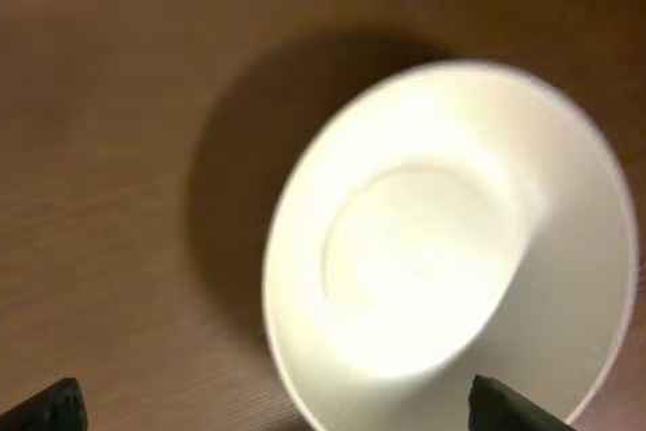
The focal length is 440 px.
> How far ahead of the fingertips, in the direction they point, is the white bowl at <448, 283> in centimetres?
15.4
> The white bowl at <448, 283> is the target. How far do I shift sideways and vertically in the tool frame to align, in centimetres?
right 10.6, down 5.8
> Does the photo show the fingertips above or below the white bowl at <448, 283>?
below
